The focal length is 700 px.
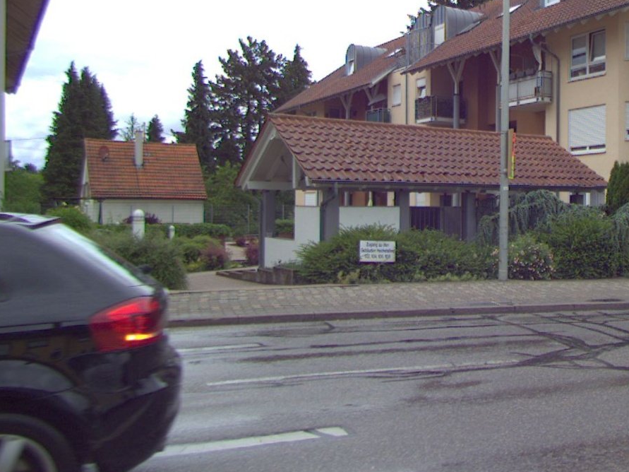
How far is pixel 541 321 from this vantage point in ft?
45.2

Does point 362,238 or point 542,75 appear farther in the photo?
point 542,75

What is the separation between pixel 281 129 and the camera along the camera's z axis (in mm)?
15491

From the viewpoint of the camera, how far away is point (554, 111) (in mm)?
25987

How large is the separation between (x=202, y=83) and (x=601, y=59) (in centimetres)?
5464

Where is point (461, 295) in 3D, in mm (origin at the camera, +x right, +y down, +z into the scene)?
(2298, 903, 10723)

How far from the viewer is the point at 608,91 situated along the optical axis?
23521 millimetres

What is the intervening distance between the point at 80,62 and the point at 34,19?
4727 centimetres

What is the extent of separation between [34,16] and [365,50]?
2288 centimetres

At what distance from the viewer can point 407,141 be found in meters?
16.6

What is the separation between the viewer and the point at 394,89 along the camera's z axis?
123 ft

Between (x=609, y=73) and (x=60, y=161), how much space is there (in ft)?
189

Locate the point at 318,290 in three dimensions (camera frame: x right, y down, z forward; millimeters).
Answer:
(98, 816, 11255)

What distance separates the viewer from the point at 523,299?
1020cm

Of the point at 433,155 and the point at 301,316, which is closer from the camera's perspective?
the point at 301,316

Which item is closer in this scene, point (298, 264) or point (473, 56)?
point (298, 264)

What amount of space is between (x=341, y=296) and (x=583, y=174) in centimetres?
963

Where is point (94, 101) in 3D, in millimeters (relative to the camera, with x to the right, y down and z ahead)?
(-20879, -12691, 72175)

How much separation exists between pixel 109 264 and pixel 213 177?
6367 centimetres

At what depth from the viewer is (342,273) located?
1301cm

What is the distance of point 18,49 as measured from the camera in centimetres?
3342

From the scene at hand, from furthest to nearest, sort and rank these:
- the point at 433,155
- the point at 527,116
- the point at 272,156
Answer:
1. the point at 527,116
2. the point at 272,156
3. the point at 433,155

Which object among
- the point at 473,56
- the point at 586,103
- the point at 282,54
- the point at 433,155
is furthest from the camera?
the point at 282,54
